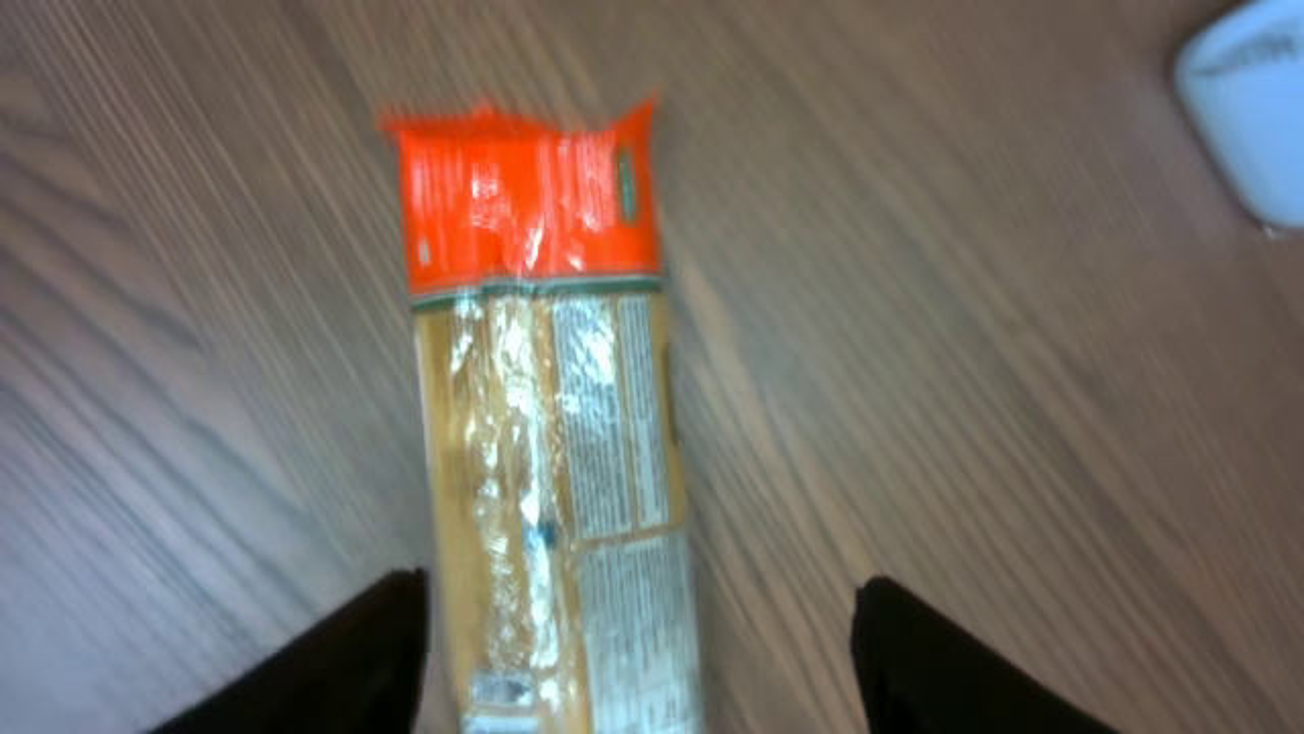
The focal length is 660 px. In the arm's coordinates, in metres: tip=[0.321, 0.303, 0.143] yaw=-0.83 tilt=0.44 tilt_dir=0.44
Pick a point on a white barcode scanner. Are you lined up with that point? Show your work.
White barcode scanner: at (1243, 60)
Where the gripper would land: (597, 475)
Gap right in the picture: about 0.244 m
Gap up in the picture: about 0.152 m
Picture right, in the arm's axes = (cos(yaw), sin(yaw)) = (cos(-0.83), sin(-0.83)) = (0.675, -0.738)
Picture up, in the arm's axes = (-sin(yaw), cos(yaw)) = (0.738, 0.675)
Move = gap right * picture right + gap up * picture up = 0.244 * (0.675, -0.738) + 0.152 * (0.738, 0.675) = (0.277, -0.077) m
New position = tip + move = (0.321, 0.303) + (0.277, -0.077) = (0.598, 0.226) m
Length of the move = sqrt(0.277^2 + (-0.077)^2) = 0.288 m
Lined up (within 0.02 m)? 0.288 >= 0.02, so no
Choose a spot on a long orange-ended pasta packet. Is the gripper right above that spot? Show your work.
Long orange-ended pasta packet: at (563, 573)
Where the gripper would land: (597, 475)
Gap right in the picture: about -0.010 m
Gap up in the picture: about -0.029 m
Picture right, in the arm's axes = (cos(yaw), sin(yaw)) = (cos(-0.83), sin(-0.83)) = (0.675, -0.738)
Picture up, in the arm's axes = (-sin(yaw), cos(yaw)) = (0.738, 0.675)
Move = gap right * picture right + gap up * picture up = -0.010 * (0.675, -0.738) + (-0.029) * (0.738, 0.675) = (-0.028, -0.012) m
New position = tip + move = (0.321, 0.303) + (-0.028, -0.012) = (0.293, 0.291) m
Length of the move = sqrt((-0.028)^2 + (-0.012)^2) = 0.030 m
Lined up (within 0.02 m)? 0.030 >= 0.02, so no
